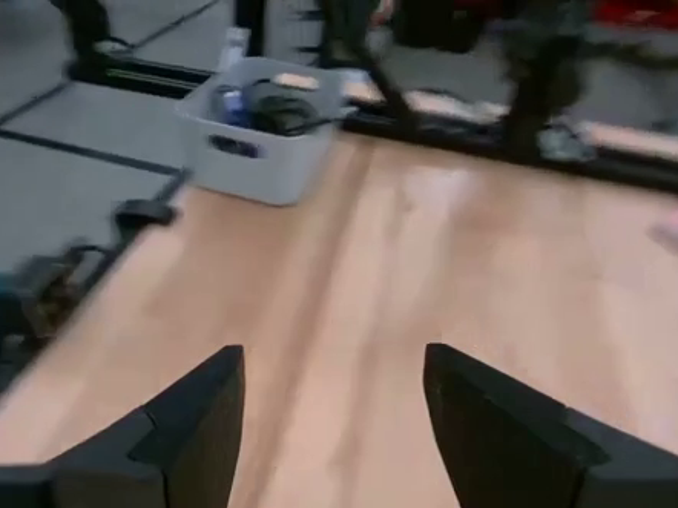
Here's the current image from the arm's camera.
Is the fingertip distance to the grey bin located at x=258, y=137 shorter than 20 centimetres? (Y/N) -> N.
